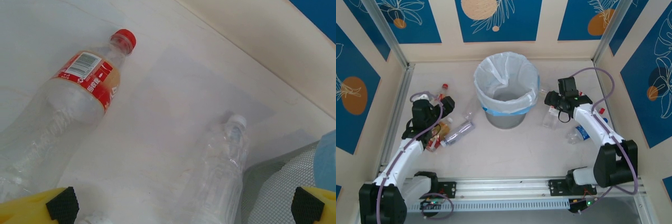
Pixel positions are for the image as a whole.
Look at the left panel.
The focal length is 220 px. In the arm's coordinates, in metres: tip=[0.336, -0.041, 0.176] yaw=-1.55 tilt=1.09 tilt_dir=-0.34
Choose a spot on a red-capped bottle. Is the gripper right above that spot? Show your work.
Red-capped bottle: pixel (84, 89)
Going straight down, the gripper lands at: (104, 220)
Gap right in the image ≈ -0.040 m
Gap up in the image ≈ 0.105 m
Image right, in the arm's axes = (cos(yaw), sin(yaw)) = (cos(-1.55), sin(-1.55)) = (0.021, -1.000)
Image up, in the arm's axes = (-sin(yaw), cos(yaw)) = (1.000, 0.021)
Move = gap right × image right + gap up × image up = -0.040 × (0.021, -1.000) + 0.105 × (1.000, 0.021) = (0.104, 0.042) m
Target = tip + move = (0.336, -0.041) + (0.104, 0.042) = (0.440, 0.001) m
Distance to move = √(0.104² + 0.042²) = 0.112 m
Lined up (within 0.02 m)? 0.112 ≥ 0.02, so no
